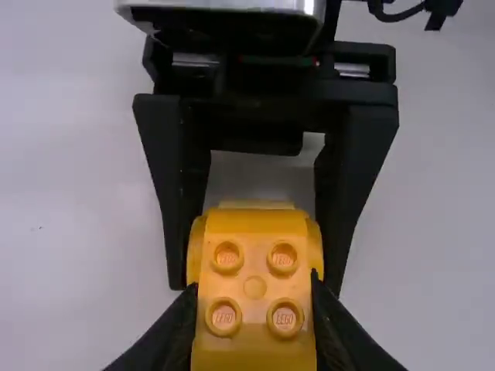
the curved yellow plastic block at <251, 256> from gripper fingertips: 0.016 meters
